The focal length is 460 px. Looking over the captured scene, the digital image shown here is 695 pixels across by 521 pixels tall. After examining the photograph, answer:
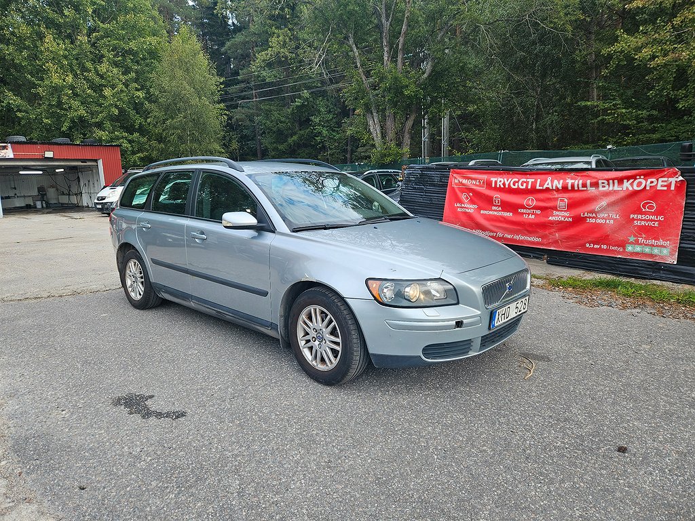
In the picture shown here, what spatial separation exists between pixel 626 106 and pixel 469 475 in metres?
22.0

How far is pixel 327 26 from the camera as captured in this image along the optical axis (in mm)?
23312

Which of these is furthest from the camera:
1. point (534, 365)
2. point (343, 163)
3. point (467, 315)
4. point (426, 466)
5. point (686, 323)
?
point (343, 163)

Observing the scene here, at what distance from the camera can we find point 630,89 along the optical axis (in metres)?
20.0

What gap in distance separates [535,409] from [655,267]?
14.2 ft

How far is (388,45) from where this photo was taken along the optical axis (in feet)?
78.2

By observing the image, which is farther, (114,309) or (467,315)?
(114,309)

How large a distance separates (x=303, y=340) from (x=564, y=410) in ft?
6.06

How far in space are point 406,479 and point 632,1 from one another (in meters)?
21.5

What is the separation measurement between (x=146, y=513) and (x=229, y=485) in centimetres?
39

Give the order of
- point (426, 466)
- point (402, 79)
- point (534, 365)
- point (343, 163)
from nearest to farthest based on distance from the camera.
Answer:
1. point (426, 466)
2. point (534, 365)
3. point (402, 79)
4. point (343, 163)

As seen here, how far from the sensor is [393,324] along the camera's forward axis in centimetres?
296

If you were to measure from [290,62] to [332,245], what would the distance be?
147 feet

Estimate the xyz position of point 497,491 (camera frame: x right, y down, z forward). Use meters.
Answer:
(0.74, 1.14, 2.26)

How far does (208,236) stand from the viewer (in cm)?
410

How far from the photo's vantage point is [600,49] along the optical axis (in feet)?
67.4

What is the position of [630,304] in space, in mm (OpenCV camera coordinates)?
(3314, 521, 5383)

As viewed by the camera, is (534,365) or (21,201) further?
(21,201)

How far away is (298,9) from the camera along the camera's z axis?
111 ft

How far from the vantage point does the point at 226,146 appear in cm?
4984

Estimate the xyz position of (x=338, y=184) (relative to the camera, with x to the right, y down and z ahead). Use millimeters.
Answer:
(-90, -752, 4523)

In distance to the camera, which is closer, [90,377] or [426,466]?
[426,466]

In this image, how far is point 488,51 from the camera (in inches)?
843
